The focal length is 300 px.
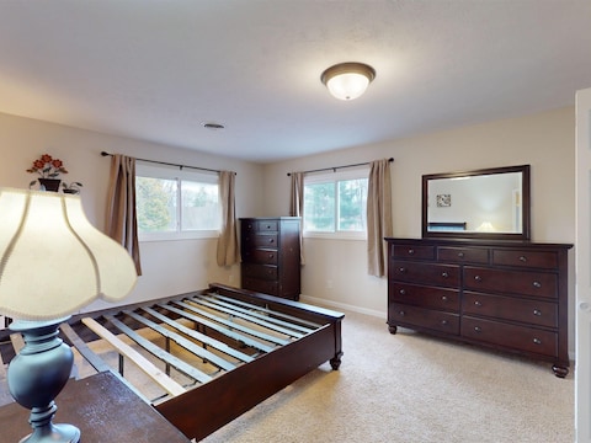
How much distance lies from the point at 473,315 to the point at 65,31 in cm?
373

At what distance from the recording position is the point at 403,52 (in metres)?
1.83

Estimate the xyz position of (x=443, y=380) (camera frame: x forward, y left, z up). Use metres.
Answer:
(2.40, -1.20, -1.28)

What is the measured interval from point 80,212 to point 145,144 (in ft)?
11.9

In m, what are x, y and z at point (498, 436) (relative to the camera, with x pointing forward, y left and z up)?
(1.79, -1.23, -1.30)

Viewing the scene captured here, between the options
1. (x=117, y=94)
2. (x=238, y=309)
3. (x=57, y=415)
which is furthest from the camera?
(x=238, y=309)

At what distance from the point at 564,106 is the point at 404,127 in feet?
4.58

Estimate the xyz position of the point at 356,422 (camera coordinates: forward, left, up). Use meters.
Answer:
(1.94, -0.40, -1.30)

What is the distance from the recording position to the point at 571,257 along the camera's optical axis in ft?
8.83

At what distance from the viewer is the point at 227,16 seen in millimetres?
1556

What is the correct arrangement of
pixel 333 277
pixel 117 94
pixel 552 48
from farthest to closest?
pixel 333 277 > pixel 117 94 > pixel 552 48

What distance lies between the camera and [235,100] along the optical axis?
2.59 m

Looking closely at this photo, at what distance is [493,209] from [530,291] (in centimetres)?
90

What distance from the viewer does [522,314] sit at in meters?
2.59

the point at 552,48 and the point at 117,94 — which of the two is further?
the point at 117,94

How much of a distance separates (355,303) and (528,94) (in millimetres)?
3049

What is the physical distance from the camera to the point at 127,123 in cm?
326

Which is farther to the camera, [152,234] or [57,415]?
[152,234]

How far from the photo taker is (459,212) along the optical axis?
3.30m

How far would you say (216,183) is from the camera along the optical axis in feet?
15.6

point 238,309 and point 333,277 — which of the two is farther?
point 333,277

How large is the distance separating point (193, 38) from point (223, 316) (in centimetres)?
245

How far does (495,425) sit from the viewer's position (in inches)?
74.0
